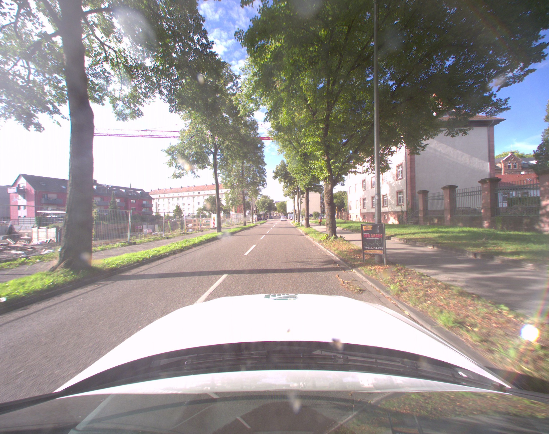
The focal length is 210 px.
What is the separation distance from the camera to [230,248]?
1037cm

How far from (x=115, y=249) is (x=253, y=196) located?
29103mm

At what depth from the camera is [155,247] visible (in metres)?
10.4

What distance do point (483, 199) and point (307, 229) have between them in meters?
14.1

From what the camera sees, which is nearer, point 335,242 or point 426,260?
point 426,260

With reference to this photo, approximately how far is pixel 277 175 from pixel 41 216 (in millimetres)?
52481

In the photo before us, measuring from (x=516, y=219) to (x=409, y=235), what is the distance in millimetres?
8419

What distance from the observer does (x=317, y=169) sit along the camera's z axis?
501 inches

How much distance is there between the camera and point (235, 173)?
28456mm

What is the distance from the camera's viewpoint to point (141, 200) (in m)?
79.7

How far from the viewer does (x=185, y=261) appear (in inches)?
297

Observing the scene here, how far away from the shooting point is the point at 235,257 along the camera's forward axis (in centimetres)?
786

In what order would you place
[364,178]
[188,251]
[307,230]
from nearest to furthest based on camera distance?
[188,251], [307,230], [364,178]

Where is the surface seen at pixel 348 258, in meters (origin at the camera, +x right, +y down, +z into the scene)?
(2.32, 1.38, 6.81)

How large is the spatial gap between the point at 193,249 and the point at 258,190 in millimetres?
28542

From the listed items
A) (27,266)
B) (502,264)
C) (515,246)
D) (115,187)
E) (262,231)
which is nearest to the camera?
(502,264)

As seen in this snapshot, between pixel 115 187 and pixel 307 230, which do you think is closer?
pixel 307 230

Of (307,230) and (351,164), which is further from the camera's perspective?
(307,230)

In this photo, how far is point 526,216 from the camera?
1267 centimetres

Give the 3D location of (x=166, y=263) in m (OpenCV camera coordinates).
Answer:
(-3.87, 1.63, 7.10)

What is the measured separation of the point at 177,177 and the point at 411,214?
2498 centimetres

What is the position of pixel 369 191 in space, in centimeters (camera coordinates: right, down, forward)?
(1564, -405, 3508)

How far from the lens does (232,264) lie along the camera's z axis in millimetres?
6695
